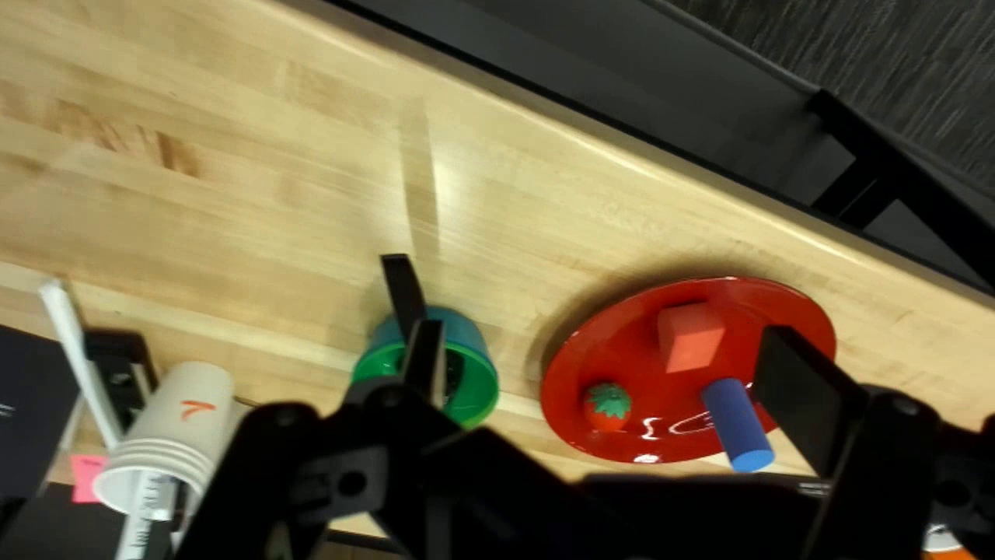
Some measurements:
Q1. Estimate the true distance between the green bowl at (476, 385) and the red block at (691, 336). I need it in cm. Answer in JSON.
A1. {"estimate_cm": 17.7}

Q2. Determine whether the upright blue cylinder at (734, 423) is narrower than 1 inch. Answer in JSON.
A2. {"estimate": false}

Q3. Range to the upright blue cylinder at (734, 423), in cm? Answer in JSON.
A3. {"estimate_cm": 50.1}

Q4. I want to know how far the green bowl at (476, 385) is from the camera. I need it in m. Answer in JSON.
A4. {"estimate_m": 0.477}

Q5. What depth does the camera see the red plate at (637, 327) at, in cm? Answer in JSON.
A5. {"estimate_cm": 48.3}

